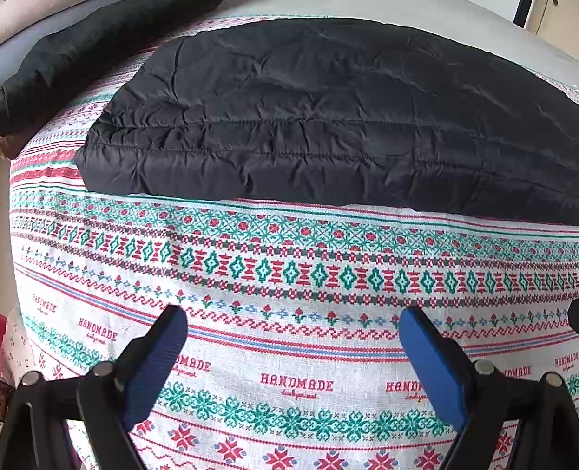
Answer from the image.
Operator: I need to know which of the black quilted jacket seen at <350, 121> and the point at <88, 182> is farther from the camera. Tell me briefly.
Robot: I'd go with the point at <88, 182>.
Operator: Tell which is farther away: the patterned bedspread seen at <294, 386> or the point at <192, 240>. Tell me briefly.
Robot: The point at <192, 240> is the more distant one.
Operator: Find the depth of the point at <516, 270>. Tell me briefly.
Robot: Maybe 0.17 metres.
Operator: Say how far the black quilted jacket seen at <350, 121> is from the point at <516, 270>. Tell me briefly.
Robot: roughly 0.17 metres
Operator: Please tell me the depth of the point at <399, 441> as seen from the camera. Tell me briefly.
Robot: Its depth is about 0.12 metres.
